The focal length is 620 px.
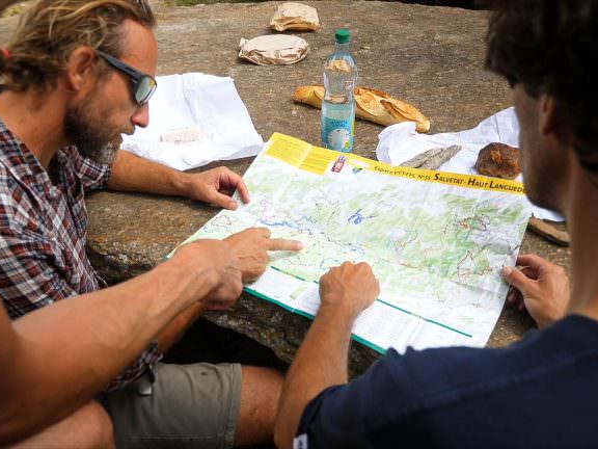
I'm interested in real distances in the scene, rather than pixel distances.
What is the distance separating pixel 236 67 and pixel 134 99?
1477 millimetres

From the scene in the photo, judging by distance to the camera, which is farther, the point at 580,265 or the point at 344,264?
the point at 344,264

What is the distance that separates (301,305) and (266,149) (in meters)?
0.77

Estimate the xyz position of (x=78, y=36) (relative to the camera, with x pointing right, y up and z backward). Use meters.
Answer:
(-0.61, 0.52, -1.69)

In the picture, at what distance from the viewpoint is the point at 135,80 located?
1.78 metres

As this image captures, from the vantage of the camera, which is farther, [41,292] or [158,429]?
[158,429]

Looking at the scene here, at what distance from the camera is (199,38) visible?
365 centimetres

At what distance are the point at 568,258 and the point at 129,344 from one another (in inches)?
47.5

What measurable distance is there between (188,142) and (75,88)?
66 cm

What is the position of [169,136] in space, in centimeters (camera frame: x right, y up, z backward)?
(-50, 34, -236)

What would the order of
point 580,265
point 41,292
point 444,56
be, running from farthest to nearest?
1. point 444,56
2. point 41,292
3. point 580,265

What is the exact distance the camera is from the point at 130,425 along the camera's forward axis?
1.83 meters

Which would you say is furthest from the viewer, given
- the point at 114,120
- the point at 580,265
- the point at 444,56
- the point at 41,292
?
the point at 444,56

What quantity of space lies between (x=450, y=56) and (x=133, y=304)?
98.5 inches

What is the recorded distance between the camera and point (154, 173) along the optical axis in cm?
208

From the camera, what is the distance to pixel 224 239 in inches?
67.2

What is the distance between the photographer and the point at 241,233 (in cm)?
170

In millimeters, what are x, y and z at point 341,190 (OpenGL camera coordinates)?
(133, 107, -1946)

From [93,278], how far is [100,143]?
1.30 ft

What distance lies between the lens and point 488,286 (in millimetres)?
1559

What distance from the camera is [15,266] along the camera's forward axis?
1.45 meters

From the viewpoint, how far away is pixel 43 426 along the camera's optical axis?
1.15m
